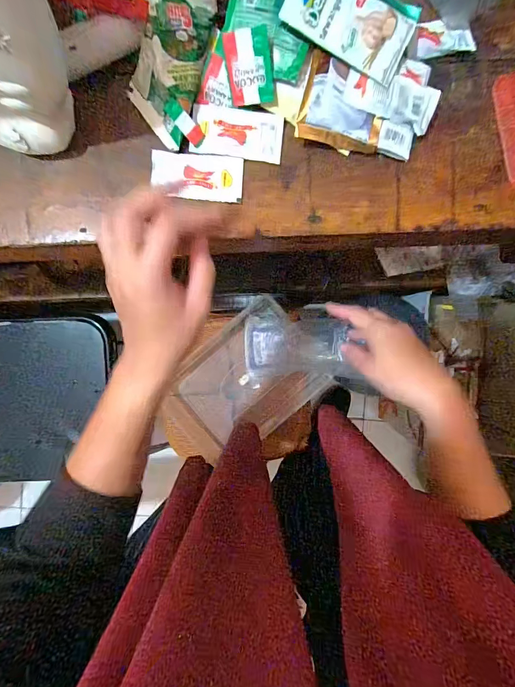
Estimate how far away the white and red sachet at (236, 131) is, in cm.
29.3
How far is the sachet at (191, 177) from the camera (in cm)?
29.4
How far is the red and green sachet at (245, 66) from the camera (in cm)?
27.2
